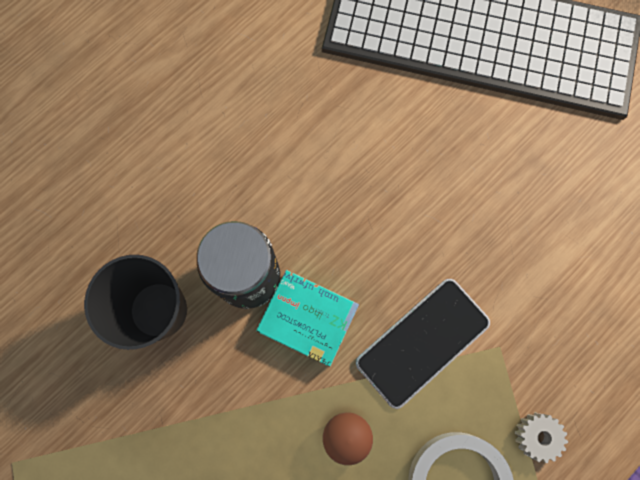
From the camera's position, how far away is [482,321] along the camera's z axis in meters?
0.668

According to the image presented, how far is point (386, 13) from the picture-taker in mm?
731

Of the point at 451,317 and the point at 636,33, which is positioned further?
the point at 636,33

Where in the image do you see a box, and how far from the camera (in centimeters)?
[307,318], 65.0 centimeters

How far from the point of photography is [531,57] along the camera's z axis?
719mm

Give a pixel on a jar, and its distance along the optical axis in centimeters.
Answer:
(238, 264), 55.7 centimeters

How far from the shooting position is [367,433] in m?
0.613

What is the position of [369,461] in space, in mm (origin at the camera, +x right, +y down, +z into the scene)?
(51, 229, 647)

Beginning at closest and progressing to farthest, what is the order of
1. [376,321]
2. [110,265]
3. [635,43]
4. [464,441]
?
[110,265], [464,441], [376,321], [635,43]

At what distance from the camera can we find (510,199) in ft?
2.311

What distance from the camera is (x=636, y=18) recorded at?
0.734 meters

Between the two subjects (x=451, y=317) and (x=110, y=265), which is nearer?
(x=110, y=265)

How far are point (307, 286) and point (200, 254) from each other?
14.0 centimetres

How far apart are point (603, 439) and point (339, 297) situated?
31.4 centimetres

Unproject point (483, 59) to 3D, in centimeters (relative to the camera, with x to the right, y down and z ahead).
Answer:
(18.8, -20.8, 72.0)

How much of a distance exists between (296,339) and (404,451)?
0.531ft

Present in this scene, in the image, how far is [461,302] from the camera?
0.671m

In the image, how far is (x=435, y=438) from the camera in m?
0.645

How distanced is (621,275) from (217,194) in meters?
0.456
